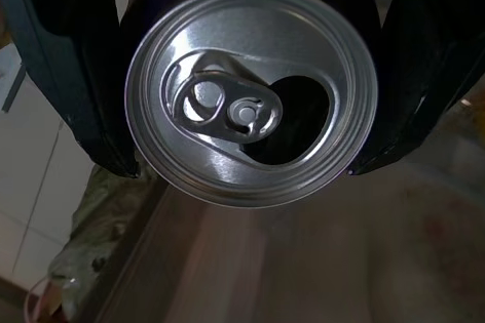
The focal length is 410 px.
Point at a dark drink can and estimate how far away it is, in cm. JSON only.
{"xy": [251, 91], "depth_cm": 7.7}
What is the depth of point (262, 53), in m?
0.077
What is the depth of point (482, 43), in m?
0.069
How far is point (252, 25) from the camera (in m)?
0.075
